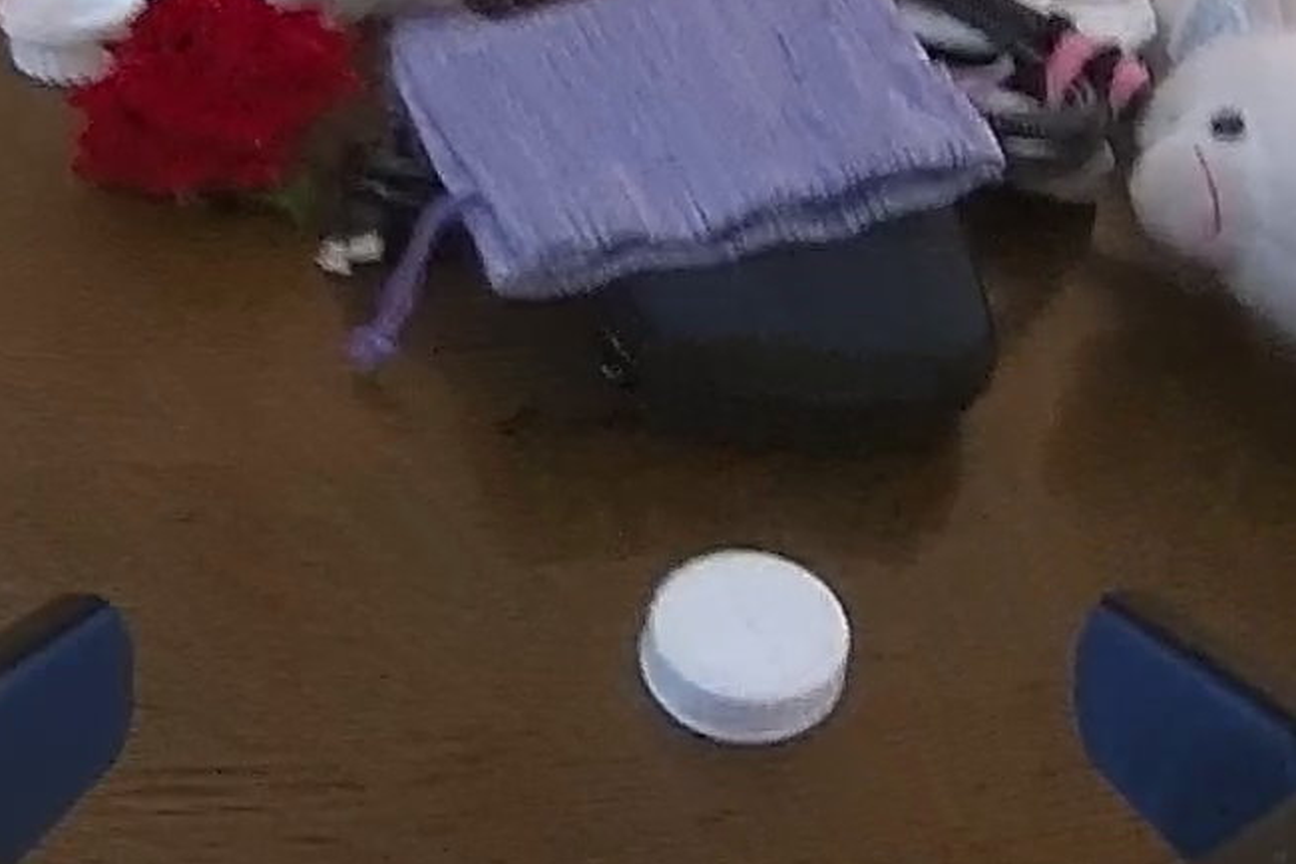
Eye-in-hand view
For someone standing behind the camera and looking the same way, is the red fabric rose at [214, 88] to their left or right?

Left.

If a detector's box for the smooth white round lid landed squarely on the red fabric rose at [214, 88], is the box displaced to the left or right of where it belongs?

Left.

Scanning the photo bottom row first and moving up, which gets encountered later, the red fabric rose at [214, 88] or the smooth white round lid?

The red fabric rose.

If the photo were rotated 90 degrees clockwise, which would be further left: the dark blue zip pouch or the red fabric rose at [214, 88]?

The dark blue zip pouch.

